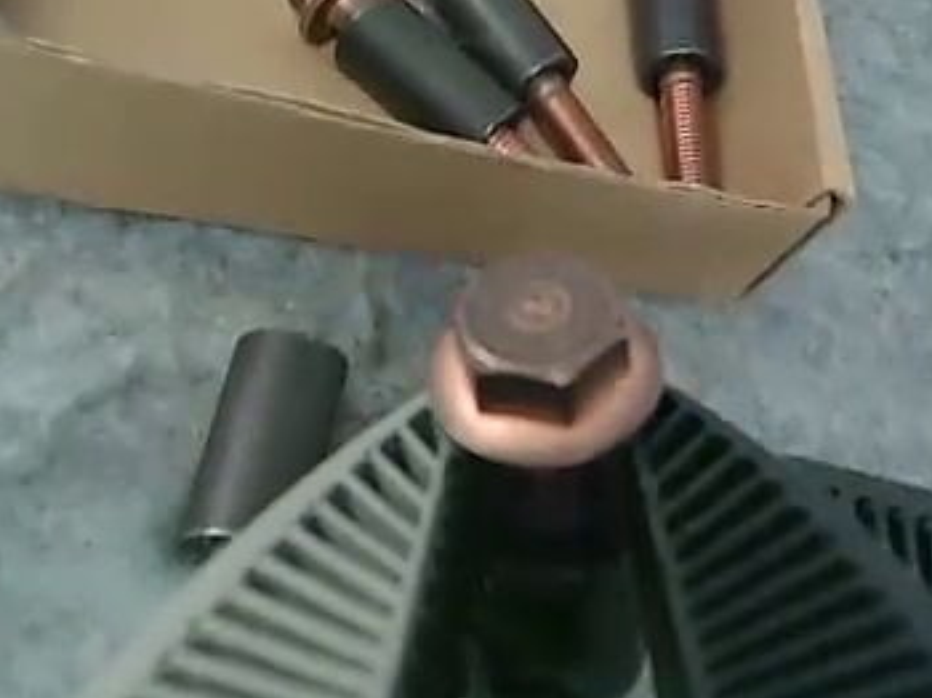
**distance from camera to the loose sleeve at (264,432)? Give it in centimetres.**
Depth: 15.5 centimetres.

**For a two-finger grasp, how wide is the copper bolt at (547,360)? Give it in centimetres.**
I'd put it at 2.0 centimetres.

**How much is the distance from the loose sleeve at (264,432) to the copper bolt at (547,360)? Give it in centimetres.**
Best guess: 6.3 centimetres.

